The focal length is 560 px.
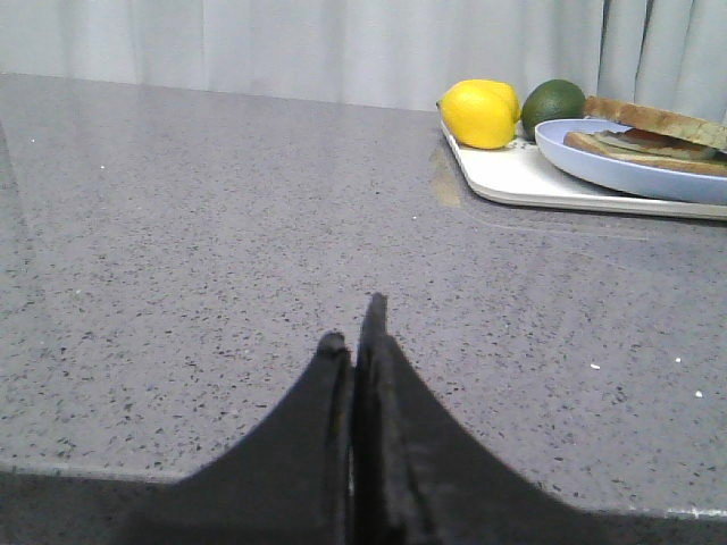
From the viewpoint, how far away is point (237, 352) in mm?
248

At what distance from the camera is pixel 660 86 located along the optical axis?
0.75m

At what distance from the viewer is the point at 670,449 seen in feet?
0.70

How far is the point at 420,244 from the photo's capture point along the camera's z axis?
1.198ft

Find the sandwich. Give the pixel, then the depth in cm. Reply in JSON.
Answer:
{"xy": [653, 130], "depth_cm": 48.4}

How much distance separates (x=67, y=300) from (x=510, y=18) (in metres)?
0.64

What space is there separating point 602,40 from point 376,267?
56.1 centimetres

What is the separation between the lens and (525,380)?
0.804 ft

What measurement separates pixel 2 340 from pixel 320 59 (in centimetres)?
58.7

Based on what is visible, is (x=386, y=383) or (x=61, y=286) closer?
(x=386, y=383)

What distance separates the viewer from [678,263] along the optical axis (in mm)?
372

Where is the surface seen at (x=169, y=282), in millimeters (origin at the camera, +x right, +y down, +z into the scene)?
(-104, 19, 299)

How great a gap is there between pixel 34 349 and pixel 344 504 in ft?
0.70

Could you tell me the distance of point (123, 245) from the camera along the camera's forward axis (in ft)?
1.09

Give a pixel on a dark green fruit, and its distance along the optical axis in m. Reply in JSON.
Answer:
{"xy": [553, 105], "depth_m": 0.609}

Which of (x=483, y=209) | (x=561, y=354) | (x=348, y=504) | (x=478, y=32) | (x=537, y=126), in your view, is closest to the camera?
(x=348, y=504)

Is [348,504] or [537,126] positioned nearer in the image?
[348,504]

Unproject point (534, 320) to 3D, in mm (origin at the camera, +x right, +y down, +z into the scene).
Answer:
(89, 38, 292)

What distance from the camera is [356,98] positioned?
30.21 inches
